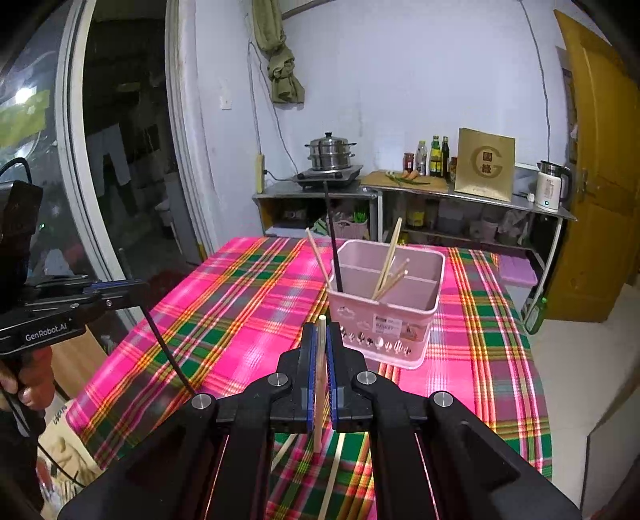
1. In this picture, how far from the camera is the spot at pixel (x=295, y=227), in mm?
1518 millimetres
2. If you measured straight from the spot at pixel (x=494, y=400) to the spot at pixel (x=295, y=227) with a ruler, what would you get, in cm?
140.8 centimetres
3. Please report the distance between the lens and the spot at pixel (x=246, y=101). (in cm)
115.3 centimetres
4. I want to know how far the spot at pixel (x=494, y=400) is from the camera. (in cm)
23.2 centimetres
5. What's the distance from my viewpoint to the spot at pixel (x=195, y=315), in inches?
18.4 inches
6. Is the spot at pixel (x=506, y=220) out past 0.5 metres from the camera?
yes
